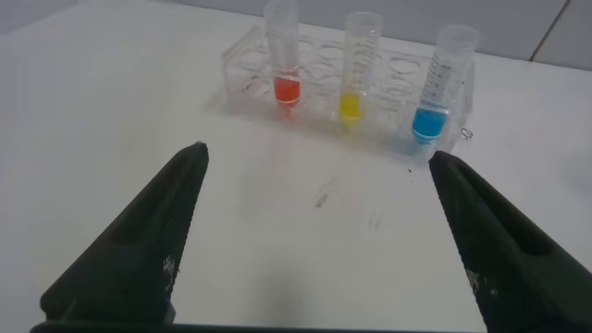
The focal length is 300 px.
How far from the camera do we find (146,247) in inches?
2.91

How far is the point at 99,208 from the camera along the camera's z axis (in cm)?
27.0

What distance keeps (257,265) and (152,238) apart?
16.8 centimetres

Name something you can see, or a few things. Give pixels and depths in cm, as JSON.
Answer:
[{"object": "red tube", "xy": [286, 88], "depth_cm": 31.4}, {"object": "blue tube", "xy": [430, 120], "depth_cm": 27.0}, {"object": "yellow tube", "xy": [351, 102], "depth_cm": 28.9}]

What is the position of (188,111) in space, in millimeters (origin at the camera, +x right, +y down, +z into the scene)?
(-127, -70, 360)

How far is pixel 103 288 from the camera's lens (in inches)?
2.52

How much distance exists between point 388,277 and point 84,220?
0.856ft

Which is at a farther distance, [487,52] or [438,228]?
[487,52]

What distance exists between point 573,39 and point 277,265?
47.3cm

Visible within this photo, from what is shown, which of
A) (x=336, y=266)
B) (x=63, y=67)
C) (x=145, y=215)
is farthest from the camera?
(x=63, y=67)

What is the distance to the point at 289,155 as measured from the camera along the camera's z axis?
310mm

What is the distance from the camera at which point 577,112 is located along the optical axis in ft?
1.161

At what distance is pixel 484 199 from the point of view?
92 mm

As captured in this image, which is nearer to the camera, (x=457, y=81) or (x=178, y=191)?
(x=178, y=191)

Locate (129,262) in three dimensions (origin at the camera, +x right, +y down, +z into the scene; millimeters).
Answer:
(-38, 22, 70)

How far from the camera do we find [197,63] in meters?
0.432

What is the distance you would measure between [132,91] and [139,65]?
0.066 metres

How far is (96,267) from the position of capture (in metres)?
0.068
